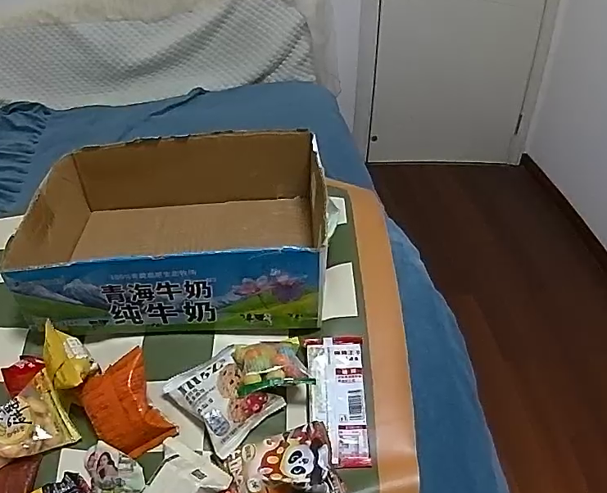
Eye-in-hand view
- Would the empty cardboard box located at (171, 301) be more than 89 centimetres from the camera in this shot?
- no
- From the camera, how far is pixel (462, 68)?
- 210.5 centimetres
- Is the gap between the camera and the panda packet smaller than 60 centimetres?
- yes
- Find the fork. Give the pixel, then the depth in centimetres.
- This image doesn't seem to have a fork in it.
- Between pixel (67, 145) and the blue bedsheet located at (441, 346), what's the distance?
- 147.6 centimetres
